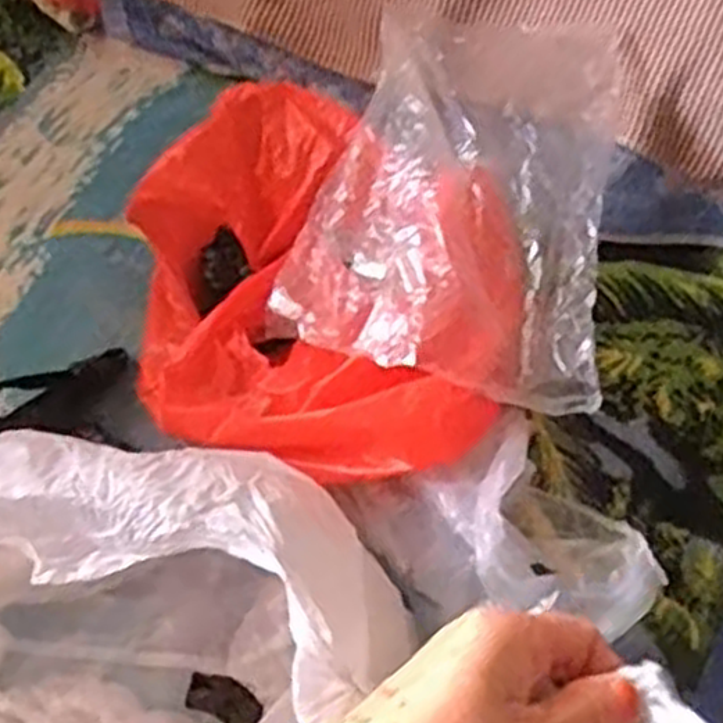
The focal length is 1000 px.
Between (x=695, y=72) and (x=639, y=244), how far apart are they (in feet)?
0.432

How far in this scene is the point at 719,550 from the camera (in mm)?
637

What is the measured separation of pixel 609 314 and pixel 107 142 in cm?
43.7

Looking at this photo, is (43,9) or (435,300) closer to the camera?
(435,300)

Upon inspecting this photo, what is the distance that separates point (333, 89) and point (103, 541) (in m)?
0.466

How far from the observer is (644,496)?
644mm

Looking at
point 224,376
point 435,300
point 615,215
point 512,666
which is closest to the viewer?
point 512,666

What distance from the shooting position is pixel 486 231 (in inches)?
24.80

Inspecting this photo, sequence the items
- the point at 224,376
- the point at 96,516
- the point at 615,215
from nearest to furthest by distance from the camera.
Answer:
the point at 96,516, the point at 224,376, the point at 615,215

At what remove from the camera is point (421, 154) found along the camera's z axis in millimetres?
646

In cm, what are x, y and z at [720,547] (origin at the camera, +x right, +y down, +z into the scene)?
(23.2, 12.0, 63.7)

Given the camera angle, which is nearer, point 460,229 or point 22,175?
point 460,229

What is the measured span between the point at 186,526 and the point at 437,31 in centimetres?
43.6

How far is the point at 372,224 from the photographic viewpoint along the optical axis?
640 mm

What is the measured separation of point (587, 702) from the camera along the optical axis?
1.137ft

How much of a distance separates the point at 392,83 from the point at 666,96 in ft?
0.636

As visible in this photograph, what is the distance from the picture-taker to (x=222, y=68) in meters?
0.860

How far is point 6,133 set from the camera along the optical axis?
84.2 centimetres

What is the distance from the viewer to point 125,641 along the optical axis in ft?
2.032

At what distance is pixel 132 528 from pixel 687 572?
0.357m

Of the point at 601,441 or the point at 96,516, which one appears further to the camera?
the point at 601,441

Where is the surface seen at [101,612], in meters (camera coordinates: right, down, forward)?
(-0.161, 0.156, 0.629)

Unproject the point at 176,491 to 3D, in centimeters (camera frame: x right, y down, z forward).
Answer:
(-8.9, 6.3, 48.6)
